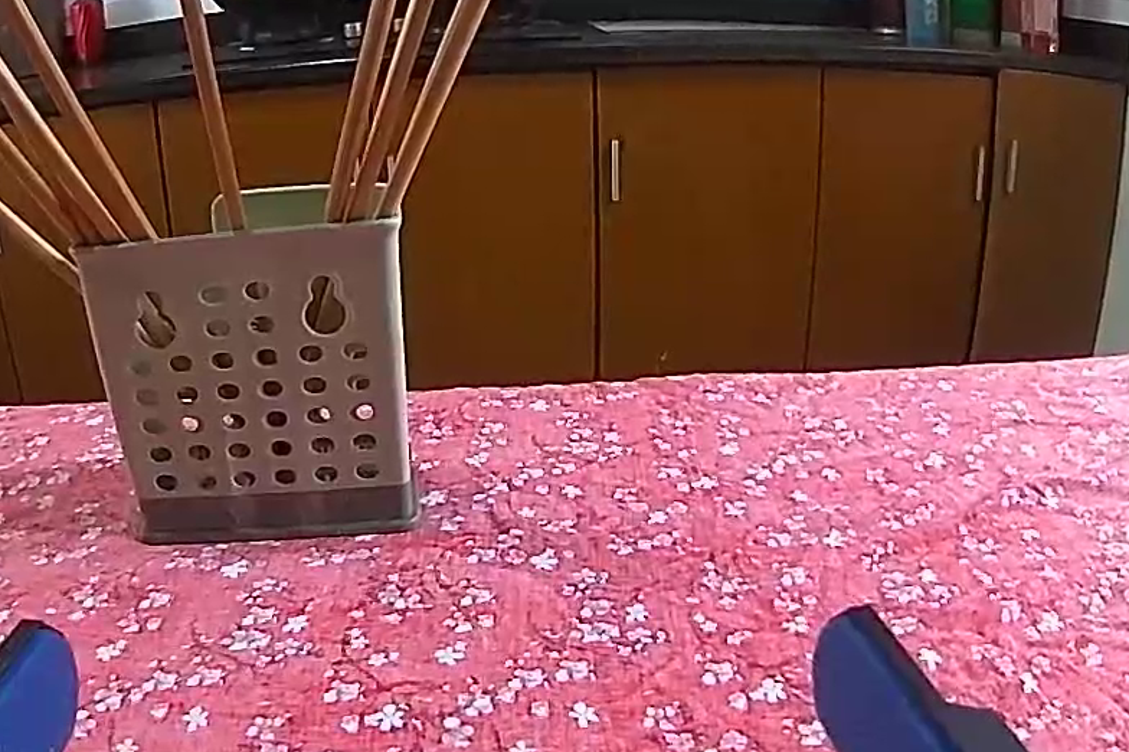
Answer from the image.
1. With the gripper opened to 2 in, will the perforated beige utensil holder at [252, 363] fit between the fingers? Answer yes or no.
no
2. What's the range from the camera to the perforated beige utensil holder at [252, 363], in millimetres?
approximately 354 mm
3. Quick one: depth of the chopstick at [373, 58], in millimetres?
approximately 280 mm
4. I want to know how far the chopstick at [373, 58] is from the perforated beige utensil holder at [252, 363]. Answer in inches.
approximately 5.3 in
